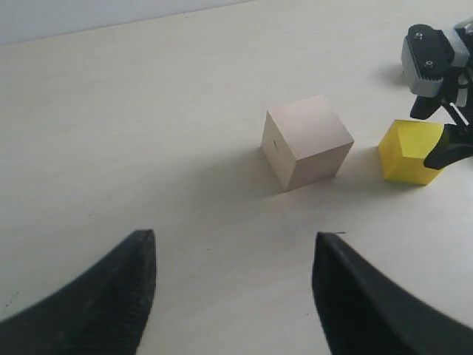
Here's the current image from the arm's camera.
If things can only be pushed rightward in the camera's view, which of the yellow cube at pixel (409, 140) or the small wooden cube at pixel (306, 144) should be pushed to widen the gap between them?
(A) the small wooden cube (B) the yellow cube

B

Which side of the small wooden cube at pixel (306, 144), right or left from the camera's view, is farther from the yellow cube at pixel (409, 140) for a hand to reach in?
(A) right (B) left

B

